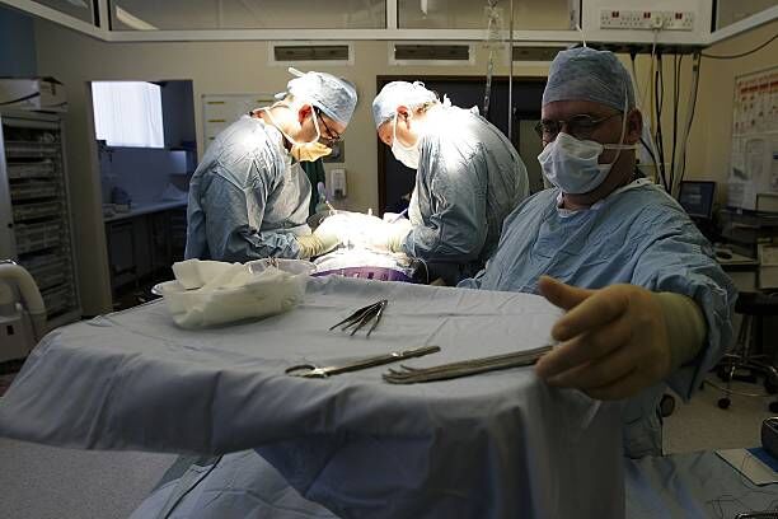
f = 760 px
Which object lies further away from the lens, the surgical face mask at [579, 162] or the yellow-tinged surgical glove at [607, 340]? the surgical face mask
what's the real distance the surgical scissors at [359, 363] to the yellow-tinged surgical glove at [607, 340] 29.4 cm
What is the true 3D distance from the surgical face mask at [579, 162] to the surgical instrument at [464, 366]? 87.1 cm
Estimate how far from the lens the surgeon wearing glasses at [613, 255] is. 148.5 cm
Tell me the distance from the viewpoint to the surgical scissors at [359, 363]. 92.9 cm
